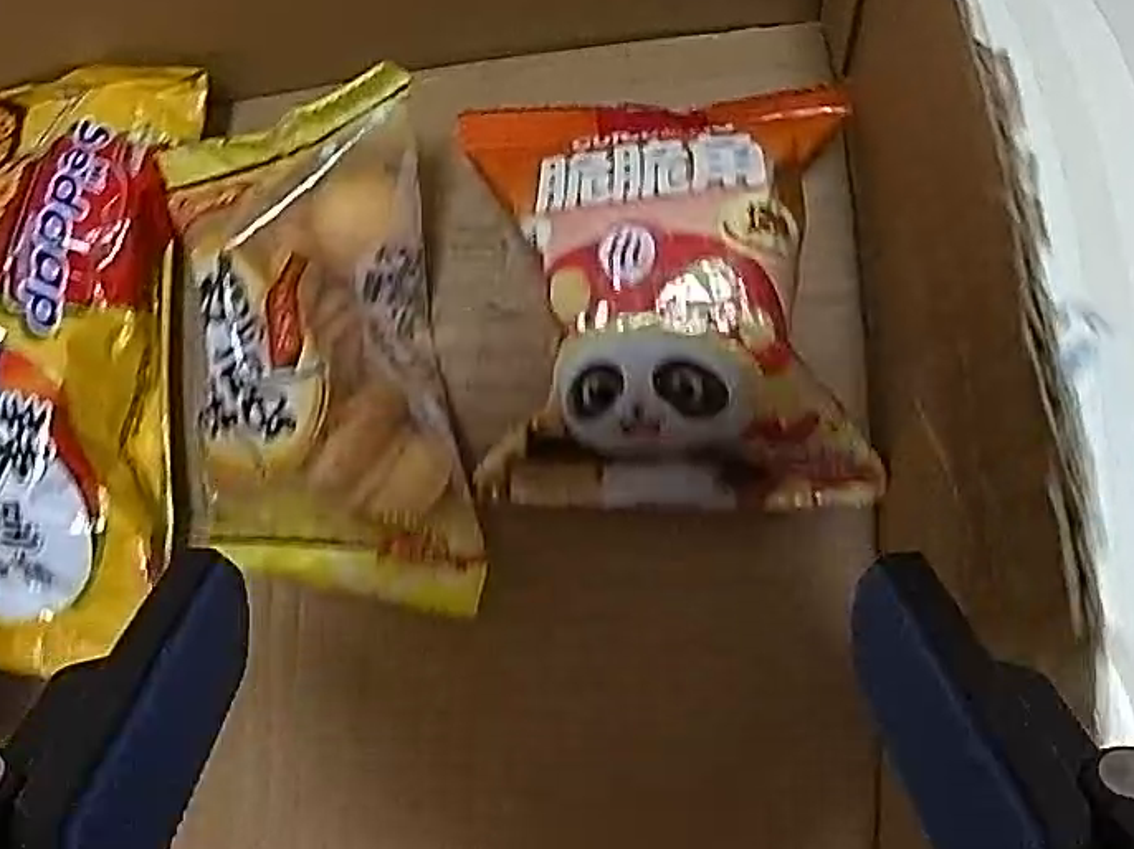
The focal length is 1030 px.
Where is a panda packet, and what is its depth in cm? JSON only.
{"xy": [658, 223], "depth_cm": 19.7}
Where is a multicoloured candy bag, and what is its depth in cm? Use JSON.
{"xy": [17, 304], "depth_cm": 23.6}
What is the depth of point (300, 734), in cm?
23.0
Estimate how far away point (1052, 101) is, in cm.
24.3
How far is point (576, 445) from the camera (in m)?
0.207
